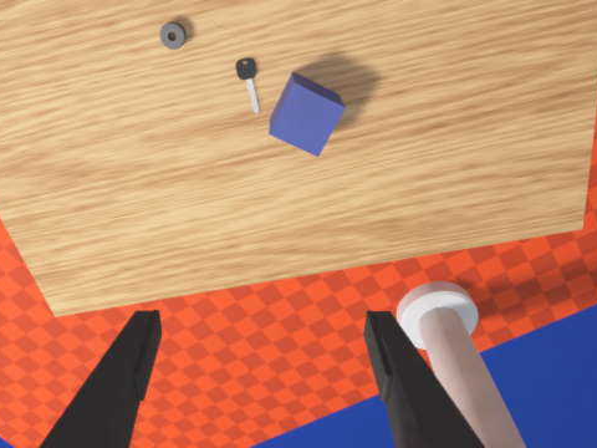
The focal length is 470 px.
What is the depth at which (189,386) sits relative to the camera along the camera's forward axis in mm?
627

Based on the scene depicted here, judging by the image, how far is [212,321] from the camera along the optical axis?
0.574 metres

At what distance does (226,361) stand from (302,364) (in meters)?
0.100

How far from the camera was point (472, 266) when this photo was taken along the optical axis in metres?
0.548

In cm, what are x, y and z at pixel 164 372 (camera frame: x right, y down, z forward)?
(-18.0, 20.0, 61.4)

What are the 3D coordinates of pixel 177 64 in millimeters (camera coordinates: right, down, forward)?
(-113, -148, 424)

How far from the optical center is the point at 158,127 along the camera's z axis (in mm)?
452

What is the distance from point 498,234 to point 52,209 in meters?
0.488

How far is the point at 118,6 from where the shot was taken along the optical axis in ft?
1.307

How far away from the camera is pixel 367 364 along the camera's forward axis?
61.6 cm

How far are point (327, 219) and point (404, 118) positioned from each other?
0.130m

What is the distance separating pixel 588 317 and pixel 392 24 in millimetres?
1458

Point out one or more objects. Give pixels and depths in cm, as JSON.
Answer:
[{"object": "gear", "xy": [167, 35], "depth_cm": 40.1}, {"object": "key", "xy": [248, 75], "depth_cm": 42.9}, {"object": "block", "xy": [306, 115], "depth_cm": 40.3}]

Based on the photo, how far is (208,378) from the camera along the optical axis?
0.621 metres

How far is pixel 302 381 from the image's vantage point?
0.629 meters
